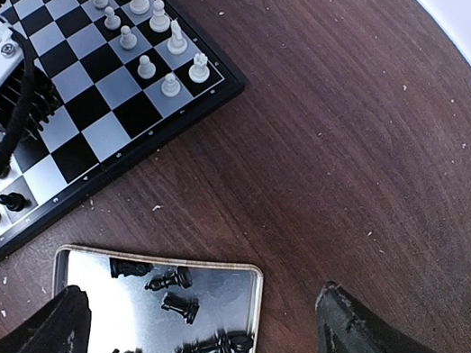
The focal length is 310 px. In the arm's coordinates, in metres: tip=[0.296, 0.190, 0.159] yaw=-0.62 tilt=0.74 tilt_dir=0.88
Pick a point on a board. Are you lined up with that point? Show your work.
Board: at (115, 117)
Spot straight below the gripper: (191, 268)
Error right in the picture ≈ -0.062 m
Error up in the picture ≈ 0.121 m
Picture right, in the arm's axes = (cos(yaw), sin(yaw)) = (cos(-0.62), sin(-0.62)) = (0.814, -0.581)
Picture up, in the arm's axes = (-sin(yaw), cos(yaw)) = (0.581, 0.814)
Move = error right × picture right + error up × picture up = -0.062 × (0.814, -0.581) + 0.121 × (0.581, 0.814) = (0.020, 0.135) m
Goal = tip + move = (0.296, 0.190) + (0.020, 0.135) = (0.316, 0.325) m
Distance to move = √(0.020² + 0.135²) = 0.136 m
Lined up (within 0.02 m)? 0.136 ≥ 0.02, so no
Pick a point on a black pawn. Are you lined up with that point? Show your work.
Black pawn: at (181, 279)
Spot straight below the gripper: (191, 268)
Error right in the picture ≈ -0.008 m
Error up in the picture ≈ -0.008 m
Picture right, in the arm's axes = (cos(yaw), sin(yaw)) = (cos(-0.62), sin(-0.62)) = (0.814, -0.581)
Picture up, in the arm's axes = (-sin(yaw), cos(yaw)) = (0.581, 0.814)
Move = error right × picture right + error up × picture up = -0.008 × (0.814, -0.581) + (-0.008) × (0.581, 0.814) = (-0.011, -0.002) m
Goal = tip + move = (0.296, 0.190) + (-0.011, -0.002) = (0.285, 0.188) m
Distance to move = √((-0.011)² + (-0.002)²) = 0.011 m
Lined up (within 0.02 m)? 0.011 < 0.02, so yes
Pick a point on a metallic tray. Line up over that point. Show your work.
Metallic tray: at (130, 321)
Spot straight below the gripper: (191, 268)
Error right in the picture ≈ -0.051 m
Error up in the picture ≈ -0.049 m
Picture right, in the arm's axes = (cos(yaw), sin(yaw)) = (cos(-0.62), sin(-0.62)) = (0.814, -0.581)
Picture up, in the arm's axes = (-sin(yaw), cos(yaw)) = (0.581, 0.814)
Move = error right × picture right + error up × picture up = -0.051 × (0.814, -0.581) + (-0.049) × (0.581, 0.814) = (-0.070, -0.010) m
Goal = tip + move = (0.296, 0.190) + (-0.070, -0.010) = (0.226, 0.180) m
Distance to move = √((-0.070)² + (-0.010)²) = 0.071 m
Lined up before the move (within 0.02 m)? 0.071 ≥ 0.02, so no
